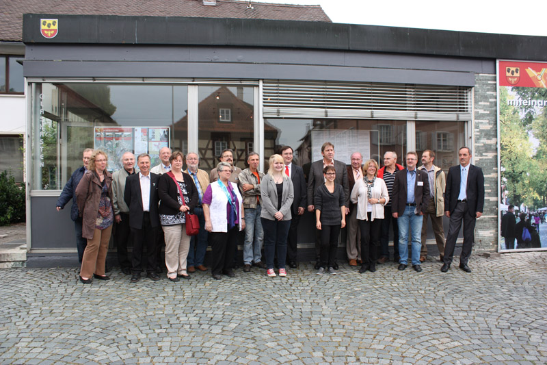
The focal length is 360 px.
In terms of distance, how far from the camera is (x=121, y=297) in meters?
4.46

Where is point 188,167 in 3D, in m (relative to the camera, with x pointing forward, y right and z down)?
(5.82, -1.39, -0.25)

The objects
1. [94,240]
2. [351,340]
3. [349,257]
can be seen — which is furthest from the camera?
[349,257]

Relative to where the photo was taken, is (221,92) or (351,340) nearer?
(351,340)

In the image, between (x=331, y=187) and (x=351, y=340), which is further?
(x=331, y=187)

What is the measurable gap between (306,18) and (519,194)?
13.6 meters

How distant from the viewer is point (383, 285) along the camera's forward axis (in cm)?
499

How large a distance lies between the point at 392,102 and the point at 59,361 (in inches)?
255

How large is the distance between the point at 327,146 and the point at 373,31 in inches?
97.2

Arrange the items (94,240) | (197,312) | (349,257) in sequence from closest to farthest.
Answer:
(197,312) < (94,240) < (349,257)

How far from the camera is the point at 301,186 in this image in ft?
19.7

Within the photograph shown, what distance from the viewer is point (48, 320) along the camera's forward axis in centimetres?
377

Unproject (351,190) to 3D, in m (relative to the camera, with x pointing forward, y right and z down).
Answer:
(6.22, 1.35, 0.14)

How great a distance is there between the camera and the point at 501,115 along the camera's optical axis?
23.4ft

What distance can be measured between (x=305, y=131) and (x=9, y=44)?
46.7ft

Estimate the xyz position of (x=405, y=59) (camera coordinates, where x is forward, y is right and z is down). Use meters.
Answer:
(6.83, 2.52, -2.36)

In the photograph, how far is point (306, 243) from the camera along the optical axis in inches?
256

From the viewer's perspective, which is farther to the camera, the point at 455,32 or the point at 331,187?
the point at 455,32

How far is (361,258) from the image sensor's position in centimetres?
599

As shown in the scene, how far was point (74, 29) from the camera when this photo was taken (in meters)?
6.05

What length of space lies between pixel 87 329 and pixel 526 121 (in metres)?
8.31

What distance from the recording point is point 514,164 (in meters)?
7.14

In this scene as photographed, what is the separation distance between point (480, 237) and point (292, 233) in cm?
389
